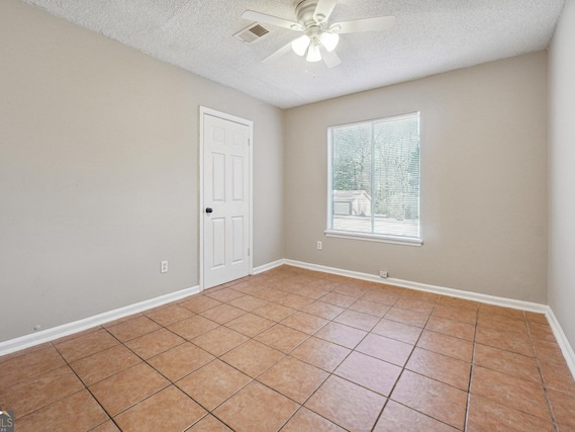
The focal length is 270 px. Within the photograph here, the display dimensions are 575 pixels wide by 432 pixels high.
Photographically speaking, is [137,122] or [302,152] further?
[302,152]

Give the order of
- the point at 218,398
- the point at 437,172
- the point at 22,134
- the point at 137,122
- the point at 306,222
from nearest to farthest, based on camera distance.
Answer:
the point at 218,398
the point at 22,134
the point at 137,122
the point at 437,172
the point at 306,222

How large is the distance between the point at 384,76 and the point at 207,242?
2.94 meters

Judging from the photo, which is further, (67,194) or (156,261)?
(156,261)

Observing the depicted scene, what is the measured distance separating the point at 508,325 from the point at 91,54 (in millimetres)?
4438

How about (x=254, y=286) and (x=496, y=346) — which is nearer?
(x=496, y=346)

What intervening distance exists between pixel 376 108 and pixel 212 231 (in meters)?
2.71

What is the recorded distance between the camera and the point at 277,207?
4559 millimetres

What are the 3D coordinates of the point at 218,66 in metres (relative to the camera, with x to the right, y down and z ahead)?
(-0.77, -1.67, 3.01)

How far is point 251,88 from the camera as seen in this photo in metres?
3.67

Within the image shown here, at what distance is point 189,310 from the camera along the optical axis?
2.79 meters

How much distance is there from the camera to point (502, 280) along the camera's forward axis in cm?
301

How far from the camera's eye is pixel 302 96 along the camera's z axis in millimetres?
4004

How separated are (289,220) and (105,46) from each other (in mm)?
3231

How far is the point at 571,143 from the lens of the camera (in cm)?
208

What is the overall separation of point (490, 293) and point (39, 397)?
12.9 feet

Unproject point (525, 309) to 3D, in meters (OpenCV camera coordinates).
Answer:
(2.40, 0.94, 2.90)

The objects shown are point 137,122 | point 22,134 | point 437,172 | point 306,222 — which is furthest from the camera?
point 306,222

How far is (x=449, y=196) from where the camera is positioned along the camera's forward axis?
3260 mm

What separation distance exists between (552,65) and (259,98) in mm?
3194

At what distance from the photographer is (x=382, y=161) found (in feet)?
12.3

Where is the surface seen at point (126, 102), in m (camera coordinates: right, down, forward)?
(-1.57, -1.10, 2.57)

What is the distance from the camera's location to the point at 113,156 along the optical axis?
248 centimetres
